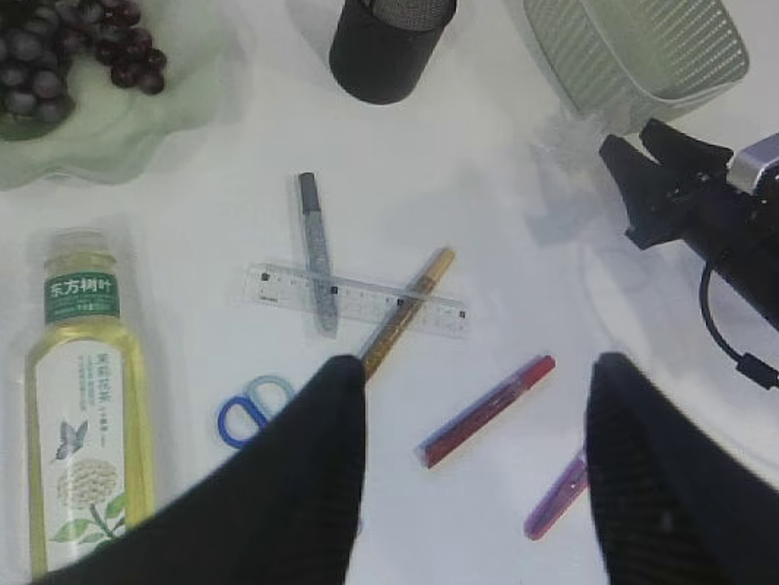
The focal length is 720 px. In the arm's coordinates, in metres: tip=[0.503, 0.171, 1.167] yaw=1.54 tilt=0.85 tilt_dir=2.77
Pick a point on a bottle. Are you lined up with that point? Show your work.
Bottle: pixel (89, 451)
Going straight down, the gripper lands at: (244, 499)
Offset right in the image ≈ -0.090 m
Offset up in the image ≈ 0.020 m
Image right, in the arm's axes = (cos(yaw), sin(yaw)) = (cos(1.54), sin(1.54)) = (0.031, 1.000)
Image up, in the arm's axes = (-sin(yaw), cos(yaw)) = (-1.000, 0.031)
Move = offset right · image right + offset up · image up = -0.090 · (0.031, 1.000) + 0.020 · (-1.000, 0.031) = (-0.023, -0.089) m
Target = tip + move = (0.503, 0.171) + (-0.023, -0.089) = (0.480, 0.082) m
Length of the move = √((-0.023)² + (-0.089)²) = 0.092 m
Lined up (within 0.02 m)? 0.092 ≥ 0.02, so no
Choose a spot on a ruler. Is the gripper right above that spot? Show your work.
Ruler: pixel (275, 285)
Going straight down, the gripper lands at: (244, 499)
Offset right in the image ≈ 0.001 m
Offset up in the image ≈ 0.141 m
Image right, in the arm's axes = (cos(yaw), sin(yaw)) = (cos(1.54), sin(1.54)) = (0.031, 1.000)
Image up, in the arm's axes = (-sin(yaw), cos(yaw)) = (-1.000, 0.031)
Move = offset right · image right + offset up · image up = 0.001 · (0.031, 1.000) + 0.141 · (-1.000, 0.031) = (-0.141, 0.005) m
Target = tip + move = (0.503, 0.171) + (-0.141, 0.005) = (0.362, 0.176) m
Length of the move = √((-0.141)² + 0.005²) = 0.141 m
Lined up (within 0.02 m)? 0.141 ≥ 0.02, so no
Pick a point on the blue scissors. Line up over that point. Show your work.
Blue scissors: pixel (252, 402)
Going straight down, the gripper lands at: (244, 499)
Offset right in the image ≈ -0.004 m
Offset up in the image ≈ 0.060 m
Image right, in the arm's axes = (cos(yaw), sin(yaw)) = (cos(1.54), sin(1.54)) = (0.031, 1.000)
Image up, in the arm's axes = (-sin(yaw), cos(yaw)) = (-1.000, 0.031)
Move = offset right · image right + offset up · image up = -0.004 · (0.031, 1.000) + 0.060 · (-1.000, 0.031) = (-0.060, -0.002) m
Target = tip + move = (0.503, 0.171) + (-0.060, -0.002) = (0.443, 0.169) m
Length of the move = √((-0.060)² + (-0.002)²) = 0.060 m
Lined up already (within 0.02 m)? 0.060 ≥ 0.02, so no
